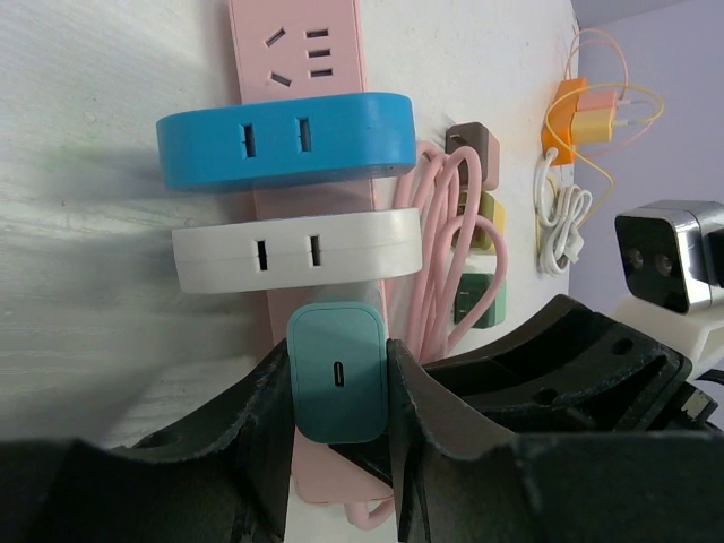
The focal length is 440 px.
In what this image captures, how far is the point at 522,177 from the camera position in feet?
1.529

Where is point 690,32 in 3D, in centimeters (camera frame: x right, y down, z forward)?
(50.8, -38.4, 69.1)

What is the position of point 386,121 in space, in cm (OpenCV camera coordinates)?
(0.4, -3.6, 10.4)

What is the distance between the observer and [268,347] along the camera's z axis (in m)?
0.180

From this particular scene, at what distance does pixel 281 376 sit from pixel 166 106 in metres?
0.096

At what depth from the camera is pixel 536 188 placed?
51.0 cm

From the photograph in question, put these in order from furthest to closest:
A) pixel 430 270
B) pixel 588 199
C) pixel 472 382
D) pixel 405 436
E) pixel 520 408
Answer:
1. pixel 588 199
2. pixel 430 270
3. pixel 472 382
4. pixel 520 408
5. pixel 405 436

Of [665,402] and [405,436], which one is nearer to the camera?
[405,436]

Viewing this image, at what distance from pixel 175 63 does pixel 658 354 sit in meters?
0.189

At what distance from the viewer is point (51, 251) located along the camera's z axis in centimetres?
11.6

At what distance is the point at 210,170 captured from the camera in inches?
4.09

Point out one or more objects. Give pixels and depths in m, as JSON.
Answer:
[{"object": "white plug", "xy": [296, 249], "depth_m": 0.109}, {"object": "blue plug", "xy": [283, 138], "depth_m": 0.102}, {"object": "pink power strip", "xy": [296, 45], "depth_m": 0.146}, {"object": "teal plug", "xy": [338, 371], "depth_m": 0.126}]

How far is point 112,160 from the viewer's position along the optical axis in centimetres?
12.9

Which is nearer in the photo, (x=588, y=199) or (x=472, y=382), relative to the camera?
(x=472, y=382)

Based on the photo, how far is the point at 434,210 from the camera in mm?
221

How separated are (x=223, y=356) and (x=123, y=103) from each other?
9.0 cm

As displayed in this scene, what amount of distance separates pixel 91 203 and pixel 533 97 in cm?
49.1

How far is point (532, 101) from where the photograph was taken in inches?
19.54
